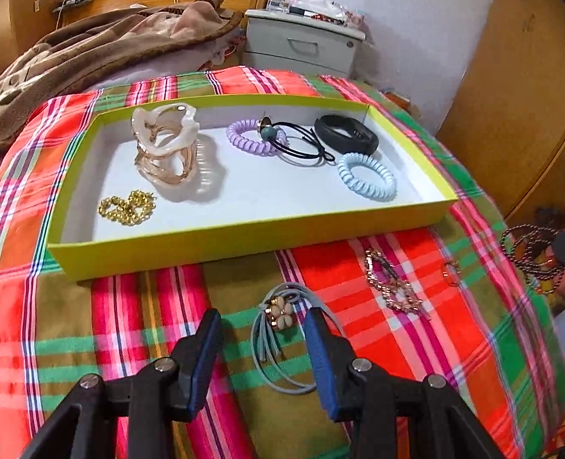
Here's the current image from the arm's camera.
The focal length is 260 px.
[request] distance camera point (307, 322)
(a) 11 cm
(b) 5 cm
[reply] a
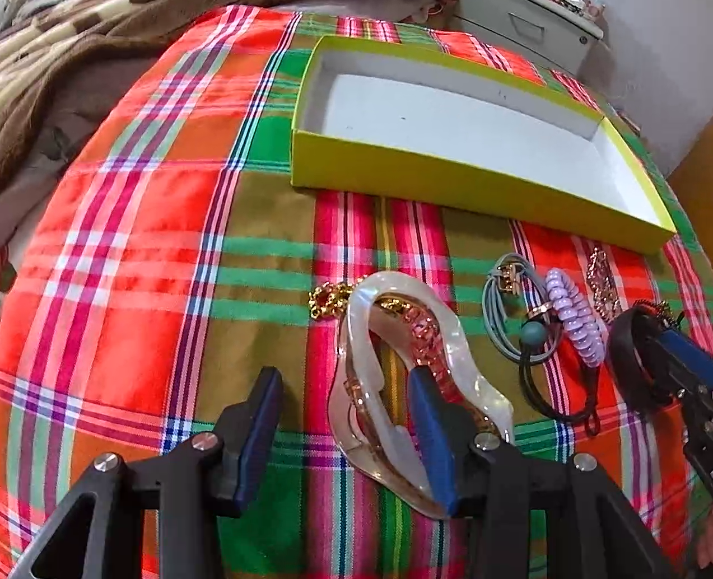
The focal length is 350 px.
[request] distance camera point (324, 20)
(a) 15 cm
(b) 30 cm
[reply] b
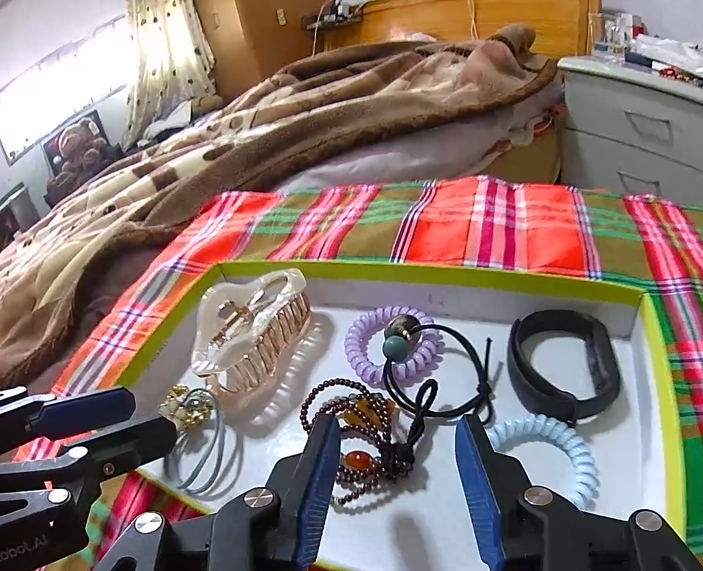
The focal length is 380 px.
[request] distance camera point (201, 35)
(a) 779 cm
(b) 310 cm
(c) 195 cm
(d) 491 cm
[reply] c
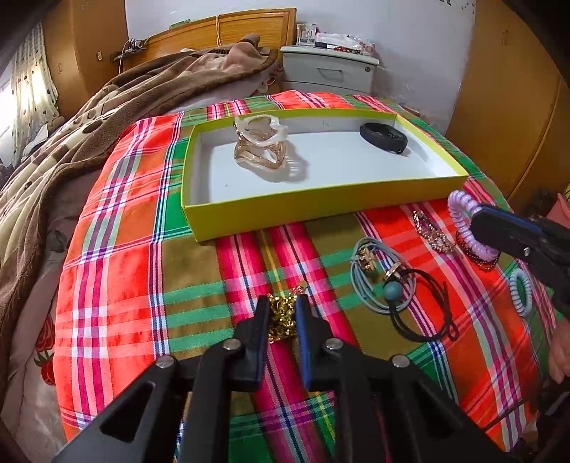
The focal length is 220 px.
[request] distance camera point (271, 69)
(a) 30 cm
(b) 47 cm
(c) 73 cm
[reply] c
